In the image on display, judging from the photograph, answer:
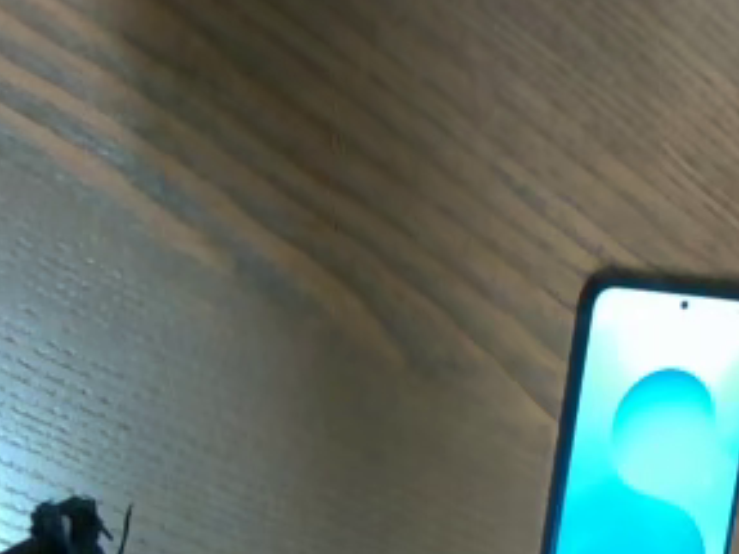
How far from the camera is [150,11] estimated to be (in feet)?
0.755

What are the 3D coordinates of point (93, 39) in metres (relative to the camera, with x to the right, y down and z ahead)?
(-0.069, -0.060, 0.227)

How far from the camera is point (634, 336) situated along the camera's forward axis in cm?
27.2

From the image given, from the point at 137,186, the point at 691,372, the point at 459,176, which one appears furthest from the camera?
the point at 691,372

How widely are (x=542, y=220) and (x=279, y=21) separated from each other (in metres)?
0.100

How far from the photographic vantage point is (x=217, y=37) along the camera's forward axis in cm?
23.5

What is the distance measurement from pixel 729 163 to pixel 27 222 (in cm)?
22.4

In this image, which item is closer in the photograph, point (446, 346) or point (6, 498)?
point (6, 498)

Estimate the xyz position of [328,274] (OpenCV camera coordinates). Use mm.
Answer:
(-11, -1, 250)

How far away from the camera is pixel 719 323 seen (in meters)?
0.280

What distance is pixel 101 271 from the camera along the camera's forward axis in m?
0.234

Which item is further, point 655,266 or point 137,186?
point 655,266

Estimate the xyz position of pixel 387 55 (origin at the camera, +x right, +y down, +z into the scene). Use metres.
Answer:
(0.006, -0.065, 0.248)

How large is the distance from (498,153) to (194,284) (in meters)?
0.099

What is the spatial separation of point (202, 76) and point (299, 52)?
0.090 feet

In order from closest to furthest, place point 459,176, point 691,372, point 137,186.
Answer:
point 137,186
point 459,176
point 691,372

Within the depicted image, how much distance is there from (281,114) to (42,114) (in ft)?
0.196

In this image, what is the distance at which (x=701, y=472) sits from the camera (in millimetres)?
285

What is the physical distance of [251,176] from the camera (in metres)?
0.242

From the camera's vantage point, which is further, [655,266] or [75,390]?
[655,266]

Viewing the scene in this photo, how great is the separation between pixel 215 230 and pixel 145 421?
0.056 metres

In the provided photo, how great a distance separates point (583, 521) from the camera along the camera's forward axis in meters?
0.275

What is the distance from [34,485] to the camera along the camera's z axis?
0.236m
